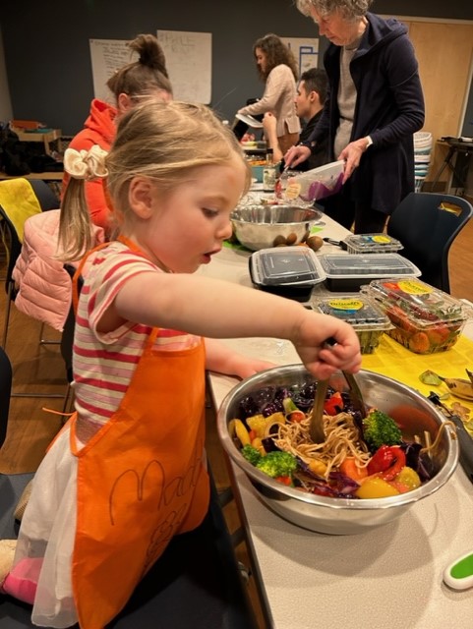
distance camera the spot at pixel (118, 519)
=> 89.8 cm
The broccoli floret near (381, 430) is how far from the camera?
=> 91.1 cm
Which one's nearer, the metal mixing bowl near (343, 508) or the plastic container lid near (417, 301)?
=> the metal mixing bowl
